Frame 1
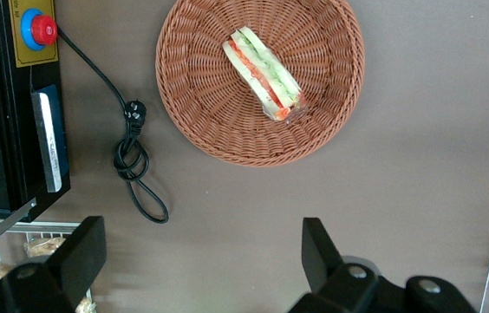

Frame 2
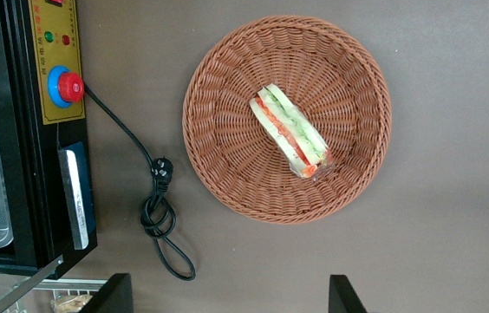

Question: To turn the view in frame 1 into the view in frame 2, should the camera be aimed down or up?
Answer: Up.

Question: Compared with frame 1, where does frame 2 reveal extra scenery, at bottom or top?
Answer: Top.

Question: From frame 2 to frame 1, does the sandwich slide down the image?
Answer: No.

